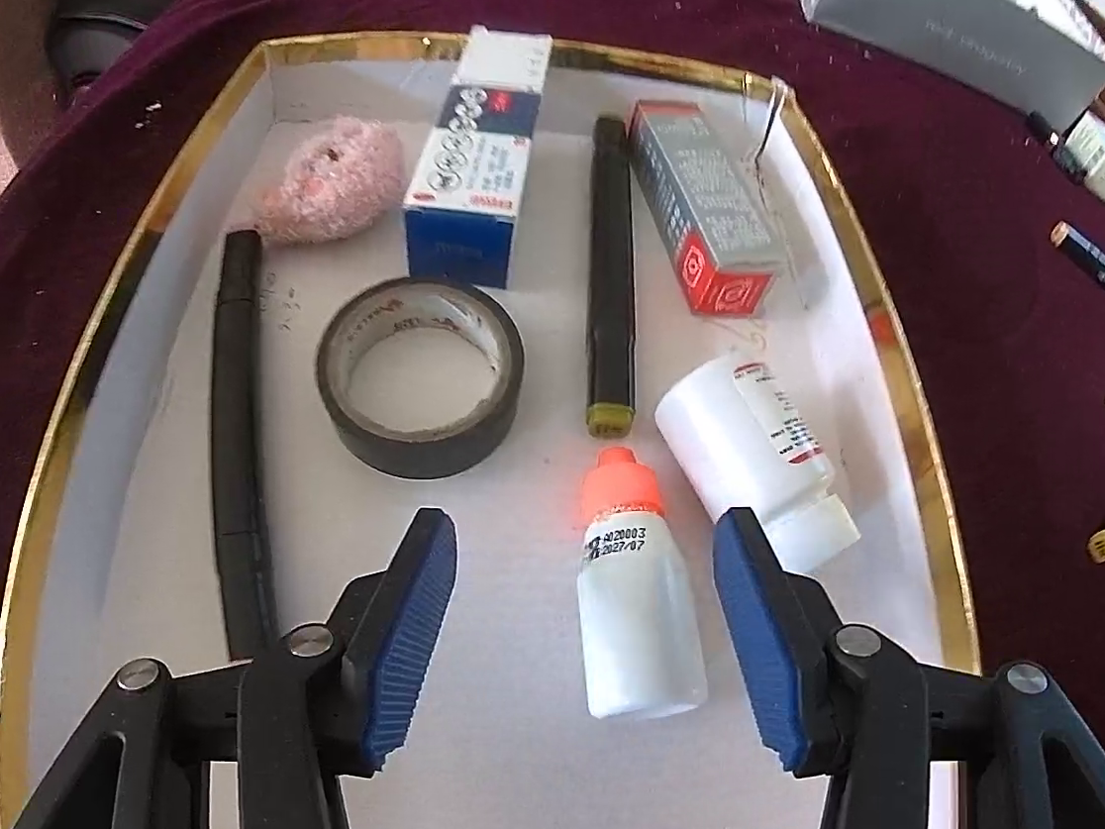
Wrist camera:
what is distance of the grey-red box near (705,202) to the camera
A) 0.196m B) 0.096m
A
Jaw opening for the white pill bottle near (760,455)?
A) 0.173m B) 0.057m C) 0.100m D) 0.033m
D
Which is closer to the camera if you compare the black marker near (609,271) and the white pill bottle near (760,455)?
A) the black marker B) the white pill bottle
B
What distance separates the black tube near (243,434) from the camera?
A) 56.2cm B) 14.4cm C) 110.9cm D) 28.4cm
B
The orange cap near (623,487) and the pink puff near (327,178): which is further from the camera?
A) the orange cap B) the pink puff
B
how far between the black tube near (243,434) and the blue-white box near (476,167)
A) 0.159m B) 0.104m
B
